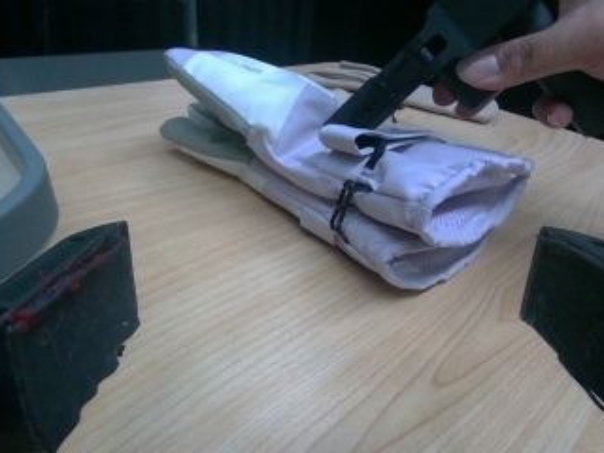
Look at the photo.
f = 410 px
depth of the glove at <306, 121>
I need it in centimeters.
About 25.4 cm
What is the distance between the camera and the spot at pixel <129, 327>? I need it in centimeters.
About 8.4 cm
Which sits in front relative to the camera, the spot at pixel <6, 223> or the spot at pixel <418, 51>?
The spot at pixel <6, 223>
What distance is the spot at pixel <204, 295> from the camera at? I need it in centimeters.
About 19.8 cm
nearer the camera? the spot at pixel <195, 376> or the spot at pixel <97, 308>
The spot at pixel <97, 308>
